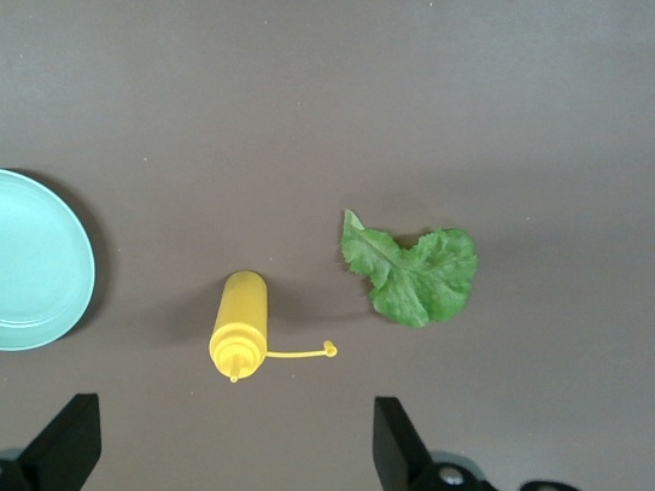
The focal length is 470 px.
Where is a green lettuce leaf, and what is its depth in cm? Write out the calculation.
Position in the image: (420, 282)
Endpoints: (347, 262), (471, 284)
Size in pixels = √((471 - 347)² + (284 - 262)²) = 126 px
True size ≈ 14.1 cm
Distance = focal length × true size / size in pixels = 470 × 14.1 / 126 = 52.6 cm
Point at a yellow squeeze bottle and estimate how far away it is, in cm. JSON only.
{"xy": [238, 343], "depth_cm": 37.1}
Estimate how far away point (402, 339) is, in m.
0.538
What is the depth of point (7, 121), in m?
0.463
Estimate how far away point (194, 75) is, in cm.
45.5
